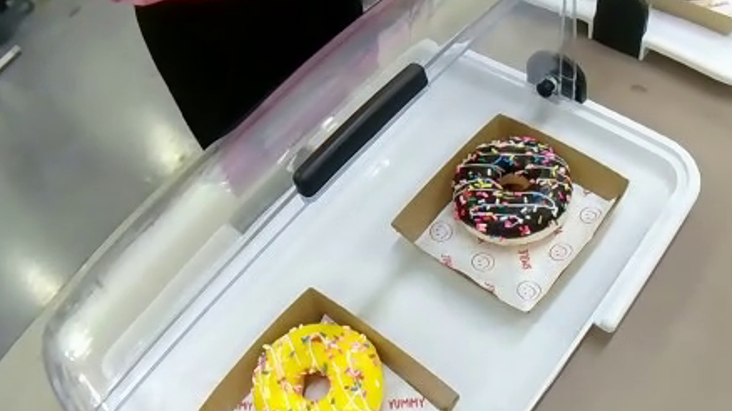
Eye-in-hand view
Q1. gripper aperture needed for the sprinkled chocolate donut at 512,187?
1. 9.1 centimetres
2. 5.5 centimetres
A1. 1.

